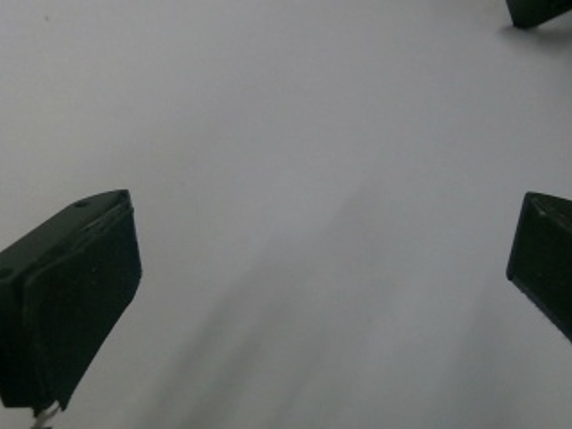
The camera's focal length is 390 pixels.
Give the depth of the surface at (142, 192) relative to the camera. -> 16.9 centimetres
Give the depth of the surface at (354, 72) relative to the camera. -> 20.7 centimetres
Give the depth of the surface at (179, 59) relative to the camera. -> 20.5 centimetres
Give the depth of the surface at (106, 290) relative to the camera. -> 7.9 centimetres
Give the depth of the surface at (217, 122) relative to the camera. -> 18.8 centimetres
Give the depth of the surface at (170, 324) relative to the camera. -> 14.5 centimetres
